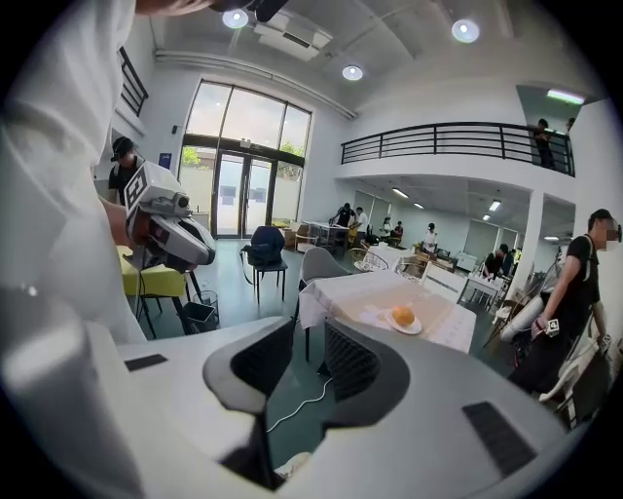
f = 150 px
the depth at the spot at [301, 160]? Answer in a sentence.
From where the picture was taken, the spot at [301, 160] is about 4.27 m away.

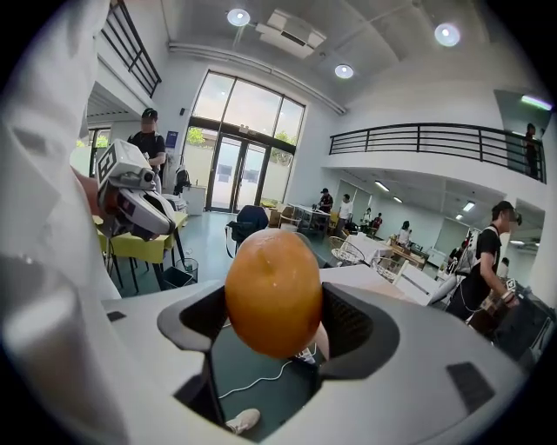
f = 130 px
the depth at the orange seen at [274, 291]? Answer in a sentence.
From where the picture was taken, the orange seen at [274, 291] is about 0.08 m away.

